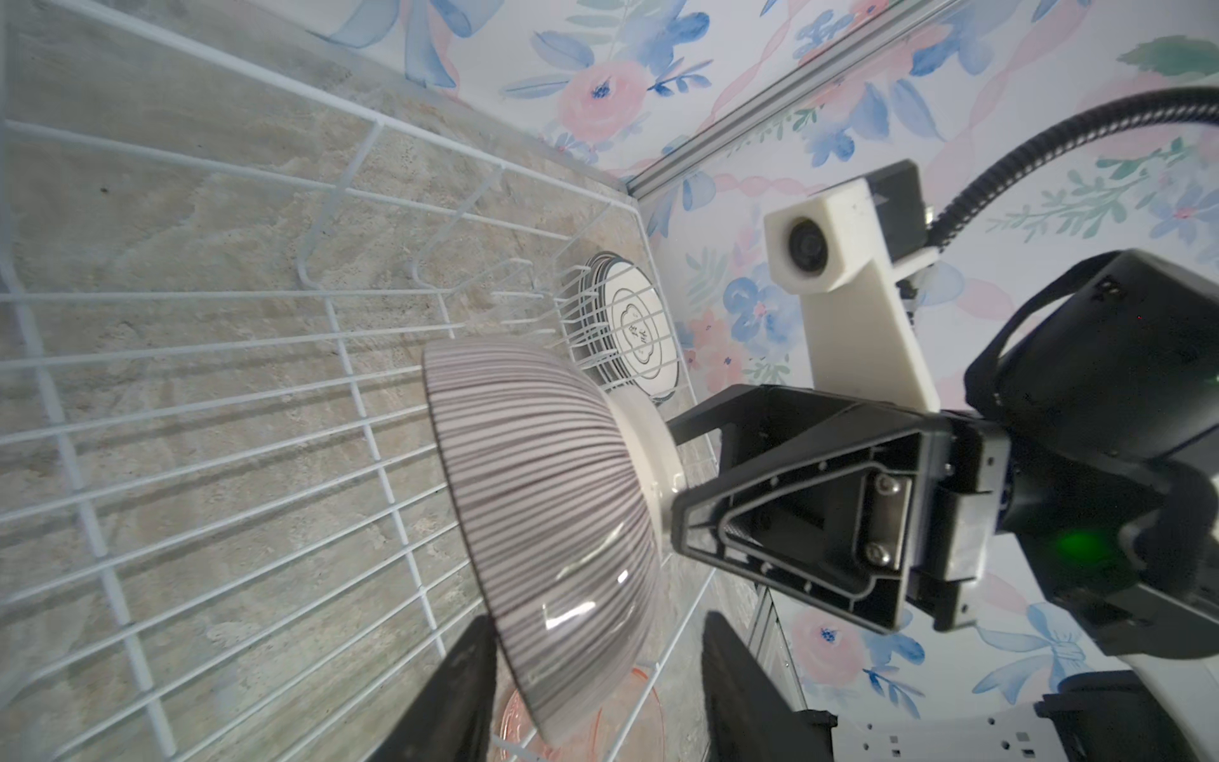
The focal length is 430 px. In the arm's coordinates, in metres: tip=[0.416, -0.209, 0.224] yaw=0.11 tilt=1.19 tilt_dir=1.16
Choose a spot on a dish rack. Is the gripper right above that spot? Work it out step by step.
Dish rack: pixel (239, 588)
Where the gripper would land: (594, 638)
Offset right in the picture ~ -0.017 m
Offset up in the picture ~ 0.019 m
Picture right, in the arm's axes = (cos(yaw), sin(yaw)) = (cos(0.11), sin(0.11)) = (0.994, 0.110)
Picture up, in the arm's axes = (-sin(yaw), cos(yaw)) = (-0.110, 0.994)
Move = offset right * picture right + offset up * picture up = -0.017 * (0.994, 0.110) + 0.019 * (-0.110, 0.994) = (-0.019, 0.017) m
Goal = tip + move = (0.416, -0.209) + (-0.019, 0.017) = (0.397, -0.192) m
Length of the move = sqrt((-0.019)**2 + 0.017**2) = 0.025 m
Lined up (within 0.02 m)? 0.025 >= 0.02, so no
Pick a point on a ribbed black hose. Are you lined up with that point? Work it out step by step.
Ribbed black hose: pixel (1064, 138)
Where the gripper would land: (594, 638)
Offset right in the picture ~ 0.095 m
Offset up in the picture ~ 0.143 m
Picture right, in the arm's axes = (cos(yaw), sin(yaw)) = (cos(0.11), sin(0.11)) = (0.994, 0.110)
Picture up, in the arm's axes = (-sin(yaw), cos(yaw)) = (-0.110, 0.994)
Move = offset right * picture right + offset up * picture up = 0.095 * (0.994, 0.110) + 0.143 * (-0.110, 0.994) = (0.079, 0.153) m
Goal = tip + move = (0.416, -0.209) + (0.079, 0.153) = (0.495, -0.056) m
Length of the move = sqrt(0.079**2 + 0.153**2) = 0.172 m
Lined up (within 0.02 m)? 0.172 >= 0.02, so no
